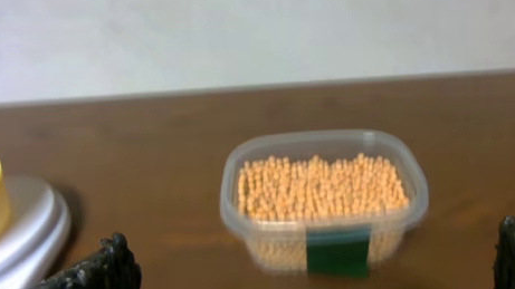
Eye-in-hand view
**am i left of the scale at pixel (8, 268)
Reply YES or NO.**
NO

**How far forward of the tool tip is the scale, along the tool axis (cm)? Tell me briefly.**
Looks like 13.5 cm.

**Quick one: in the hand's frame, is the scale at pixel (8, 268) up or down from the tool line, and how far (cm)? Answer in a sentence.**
Go 13.4 cm down.

